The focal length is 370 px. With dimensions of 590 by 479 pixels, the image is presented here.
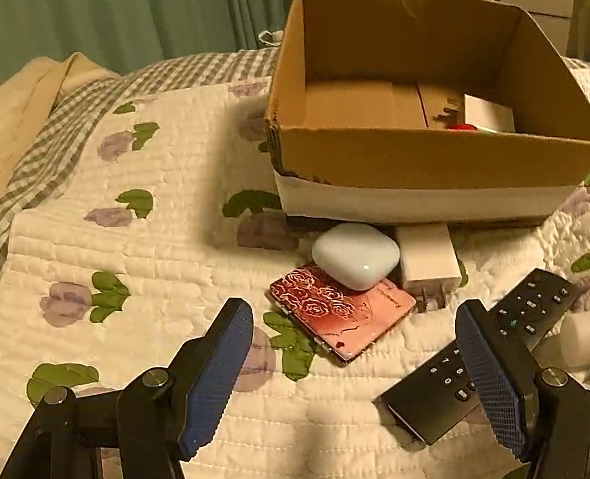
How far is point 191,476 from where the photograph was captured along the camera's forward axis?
6.11 inches

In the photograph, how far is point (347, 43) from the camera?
0.308 m

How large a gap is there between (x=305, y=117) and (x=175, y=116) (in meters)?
0.145

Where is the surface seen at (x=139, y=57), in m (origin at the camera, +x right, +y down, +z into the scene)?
(-0.631, -0.680, 1.216)

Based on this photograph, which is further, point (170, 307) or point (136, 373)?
point (170, 307)

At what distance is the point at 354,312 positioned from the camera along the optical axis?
0.692ft

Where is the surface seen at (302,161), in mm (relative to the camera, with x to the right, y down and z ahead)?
(4, -41, 193)

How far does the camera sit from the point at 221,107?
0.364 metres

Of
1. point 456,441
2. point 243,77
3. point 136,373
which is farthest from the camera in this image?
point 243,77

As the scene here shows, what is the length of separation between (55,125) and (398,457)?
0.562 m

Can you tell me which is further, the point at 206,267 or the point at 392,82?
the point at 392,82

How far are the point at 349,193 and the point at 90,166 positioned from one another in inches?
11.16

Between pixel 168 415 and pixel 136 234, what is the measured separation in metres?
0.220

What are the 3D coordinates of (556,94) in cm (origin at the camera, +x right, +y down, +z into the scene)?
(20.2, -11.2, 21.7)

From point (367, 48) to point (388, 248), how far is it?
0.204 m

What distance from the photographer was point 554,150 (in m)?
0.171

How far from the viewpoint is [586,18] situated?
4.030 feet

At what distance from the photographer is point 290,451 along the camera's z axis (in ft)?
0.545

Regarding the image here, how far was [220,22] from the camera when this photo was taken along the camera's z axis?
1.780m

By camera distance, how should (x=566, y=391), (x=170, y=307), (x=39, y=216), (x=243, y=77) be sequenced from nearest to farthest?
(x=566, y=391), (x=170, y=307), (x=39, y=216), (x=243, y=77)

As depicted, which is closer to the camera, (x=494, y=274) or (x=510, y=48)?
(x=494, y=274)

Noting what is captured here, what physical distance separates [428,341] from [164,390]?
16.8cm

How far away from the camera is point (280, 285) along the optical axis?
8.87 inches
